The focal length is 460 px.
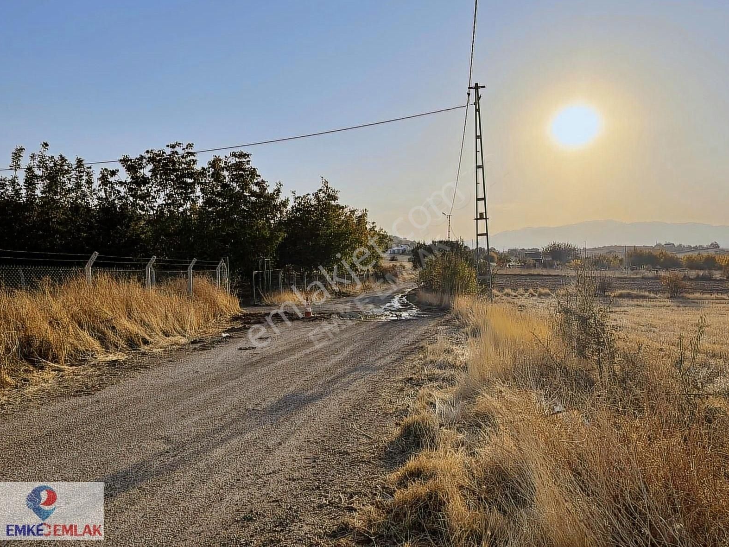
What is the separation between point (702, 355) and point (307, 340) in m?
8.76

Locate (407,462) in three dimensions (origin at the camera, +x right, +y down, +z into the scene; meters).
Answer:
(0.40, 1.75, 4.26)

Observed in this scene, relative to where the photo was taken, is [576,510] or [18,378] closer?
[576,510]

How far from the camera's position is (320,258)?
27.7 m

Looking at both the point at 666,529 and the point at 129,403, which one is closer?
the point at 666,529

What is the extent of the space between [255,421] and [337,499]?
81.6 inches

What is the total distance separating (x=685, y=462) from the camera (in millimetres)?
2951

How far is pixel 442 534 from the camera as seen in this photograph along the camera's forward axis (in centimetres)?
316

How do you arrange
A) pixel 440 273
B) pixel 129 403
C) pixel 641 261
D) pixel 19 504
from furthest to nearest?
pixel 641 261 > pixel 440 273 > pixel 129 403 > pixel 19 504

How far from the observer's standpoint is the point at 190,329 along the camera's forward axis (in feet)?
39.6

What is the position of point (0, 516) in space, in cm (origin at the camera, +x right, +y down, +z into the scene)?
(-262, 175, 330)

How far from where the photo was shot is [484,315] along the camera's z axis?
12.6 metres

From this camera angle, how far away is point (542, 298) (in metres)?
32.1

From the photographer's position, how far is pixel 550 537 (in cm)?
272

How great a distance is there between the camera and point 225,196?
887 inches

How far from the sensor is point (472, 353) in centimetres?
840

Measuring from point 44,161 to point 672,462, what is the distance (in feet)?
84.7

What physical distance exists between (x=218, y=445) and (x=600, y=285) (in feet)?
22.5

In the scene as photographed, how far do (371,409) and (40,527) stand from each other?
3693 mm

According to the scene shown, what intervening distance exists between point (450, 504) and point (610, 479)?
109 centimetres

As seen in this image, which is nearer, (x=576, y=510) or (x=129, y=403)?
(x=576, y=510)

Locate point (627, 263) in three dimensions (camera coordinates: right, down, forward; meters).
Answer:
(40.72, -1.61, 71.41)

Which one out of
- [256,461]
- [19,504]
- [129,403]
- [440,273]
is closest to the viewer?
[19,504]
